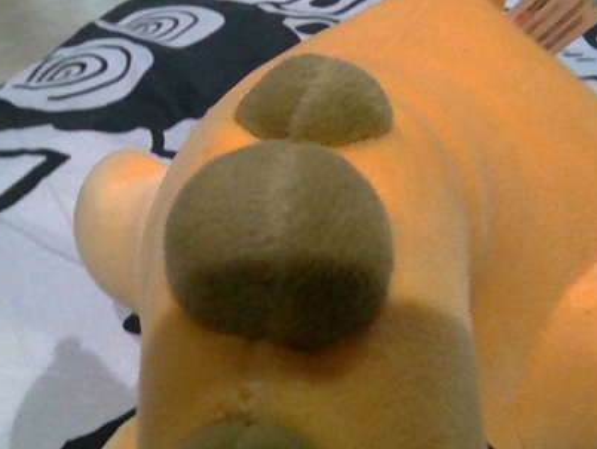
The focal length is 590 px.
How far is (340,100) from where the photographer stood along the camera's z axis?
0.072 meters

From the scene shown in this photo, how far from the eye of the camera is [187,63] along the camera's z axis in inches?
17.96

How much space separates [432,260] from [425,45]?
8.7cm

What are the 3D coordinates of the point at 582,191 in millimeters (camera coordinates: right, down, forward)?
(62, -7, 132)

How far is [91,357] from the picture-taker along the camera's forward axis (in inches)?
8.16

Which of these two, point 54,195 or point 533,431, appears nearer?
point 533,431

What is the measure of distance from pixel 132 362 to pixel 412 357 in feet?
0.545

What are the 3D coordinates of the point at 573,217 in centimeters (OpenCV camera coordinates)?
(5.8, -0.1, 12.8)

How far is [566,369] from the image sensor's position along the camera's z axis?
123 millimetres

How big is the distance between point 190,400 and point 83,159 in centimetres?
29.0

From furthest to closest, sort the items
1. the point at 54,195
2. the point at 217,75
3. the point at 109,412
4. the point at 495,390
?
the point at 217,75 > the point at 54,195 > the point at 109,412 > the point at 495,390

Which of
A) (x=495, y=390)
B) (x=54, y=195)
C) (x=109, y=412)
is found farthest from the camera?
(x=54, y=195)

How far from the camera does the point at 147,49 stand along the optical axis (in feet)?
1.519

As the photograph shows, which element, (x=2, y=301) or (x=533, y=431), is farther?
(x=2, y=301)

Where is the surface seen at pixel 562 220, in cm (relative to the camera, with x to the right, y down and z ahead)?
(5.5, -0.1, 12.7)

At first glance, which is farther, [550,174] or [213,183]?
[550,174]

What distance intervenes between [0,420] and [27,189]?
5.50 inches

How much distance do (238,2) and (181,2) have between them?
59mm

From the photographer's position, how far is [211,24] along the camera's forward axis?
1.804 feet

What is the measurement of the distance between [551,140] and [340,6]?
514 mm

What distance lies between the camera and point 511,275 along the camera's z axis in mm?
119

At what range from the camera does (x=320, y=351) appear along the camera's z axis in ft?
0.189

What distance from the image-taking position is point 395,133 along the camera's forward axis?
0.262ft
